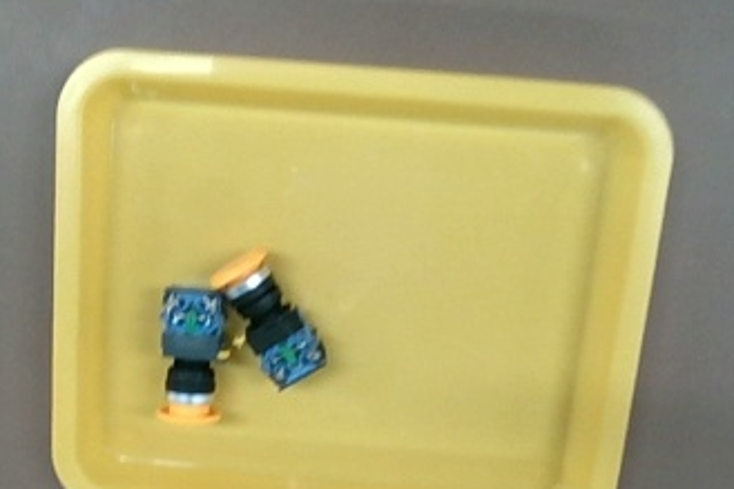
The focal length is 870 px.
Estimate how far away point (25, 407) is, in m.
0.538
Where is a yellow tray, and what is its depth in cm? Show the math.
Location: (456, 224)
Endpoints: (56, 277), (644, 323)
Apparent span = sqrt((644 - 56)^2 + (323 - 277)^2) = 590 px
Physical span: about 33.2 cm
Depth = focal length * physical span / apparent span = 870 * 33.2 / 590 = 49.0 cm
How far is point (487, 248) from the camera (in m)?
0.504
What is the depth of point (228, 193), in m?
0.503
